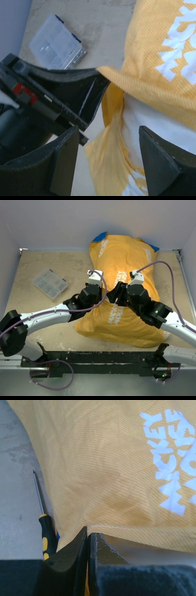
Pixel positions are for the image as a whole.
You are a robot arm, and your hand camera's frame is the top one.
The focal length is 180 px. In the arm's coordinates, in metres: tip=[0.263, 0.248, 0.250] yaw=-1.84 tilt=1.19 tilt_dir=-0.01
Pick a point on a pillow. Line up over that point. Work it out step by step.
Pillow: pixel (163, 128)
Going straight down, the gripper lands at: (134, 136)
Error right in the image ≈ 0.030 m
Error up in the image ≈ 0.006 m
Image right, in the arm's axes = (cos(yaw), sin(yaw)) = (cos(-1.84), sin(-1.84)) = (-0.266, -0.964)
Image up, in the arm's axes = (-sin(yaw), cos(yaw)) = (0.964, -0.266)
Move = error right * image right + error up * image up = 0.030 * (-0.266, -0.964) + 0.006 * (0.964, -0.266) = (-0.002, -0.031) m
New position = tip + move = (0.263, 0.248) + (-0.002, -0.031) = (0.261, 0.217) m
Length of the move = sqrt((-0.002)^2 + (-0.031)^2) = 0.031 m
Lined up before moving (within 0.02 m)? 0.031 >= 0.02, so no
